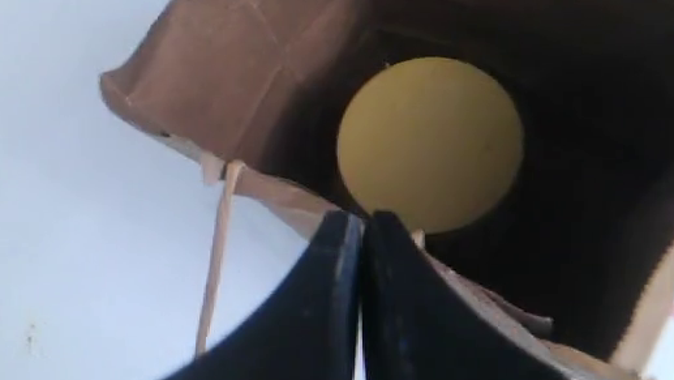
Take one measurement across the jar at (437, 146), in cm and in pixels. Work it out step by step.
True size ≈ 8.8 cm
Edge pixels: (345, 108), (514, 178)
Size in pixels = sqrt((514 - 345)^2 + (178 - 108)^2) = 183 px
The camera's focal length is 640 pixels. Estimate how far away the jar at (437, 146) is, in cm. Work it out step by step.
Distance = focal length * true size / size in pixels = 640 * 8.8 / 183 = 30.8 cm
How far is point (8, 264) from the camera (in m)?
0.52
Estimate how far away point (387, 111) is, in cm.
31.9
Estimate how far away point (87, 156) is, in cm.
53.7
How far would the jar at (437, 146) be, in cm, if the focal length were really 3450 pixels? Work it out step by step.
Distance = focal length * true size / size in pixels = 3450 * 8.8 / 183 = 165.9 cm
